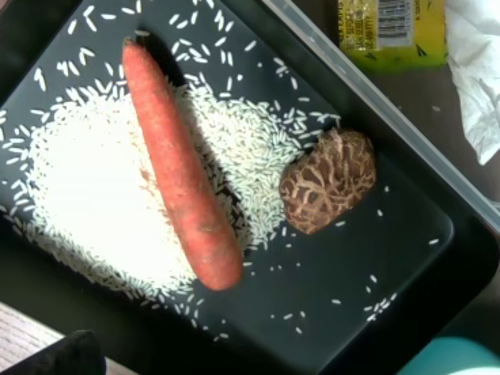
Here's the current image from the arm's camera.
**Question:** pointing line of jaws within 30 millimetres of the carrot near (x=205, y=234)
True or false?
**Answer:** False.

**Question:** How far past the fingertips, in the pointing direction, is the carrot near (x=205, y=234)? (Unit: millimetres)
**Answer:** 126

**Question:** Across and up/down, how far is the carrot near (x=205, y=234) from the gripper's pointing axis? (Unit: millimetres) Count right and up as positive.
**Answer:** (-55, -46)

